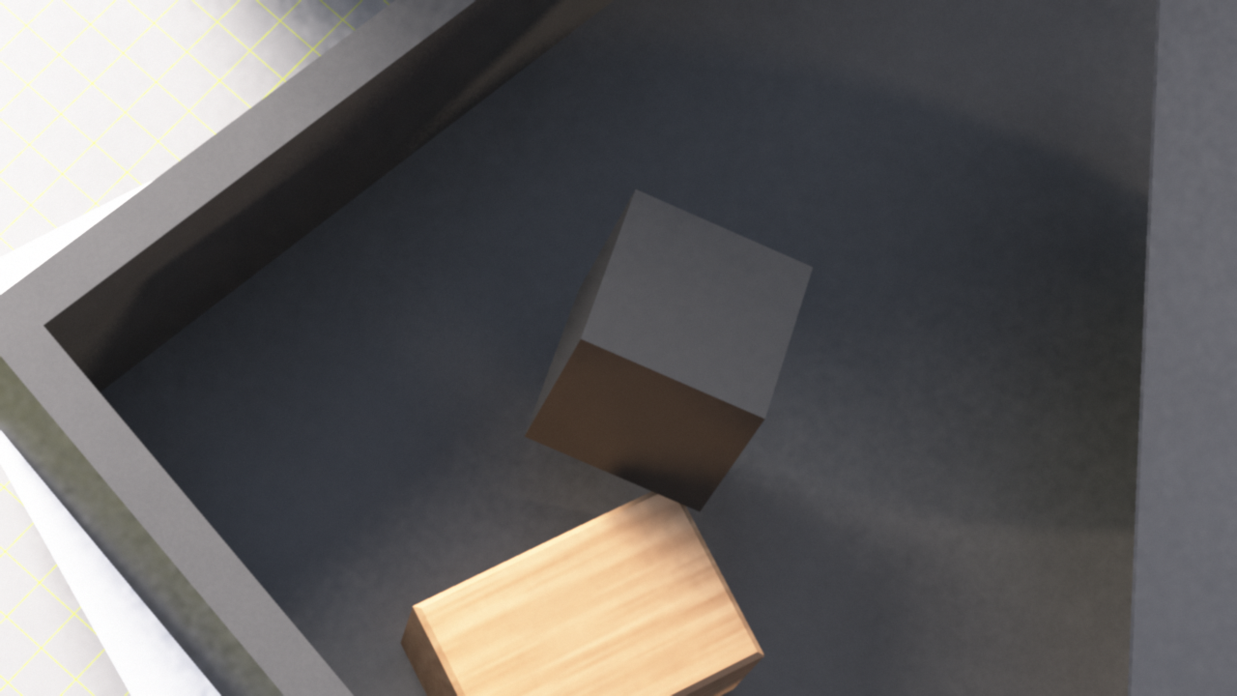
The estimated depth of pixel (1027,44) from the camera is 27.9 in.
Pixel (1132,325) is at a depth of 27.2 in.
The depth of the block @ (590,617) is 24.3 in.
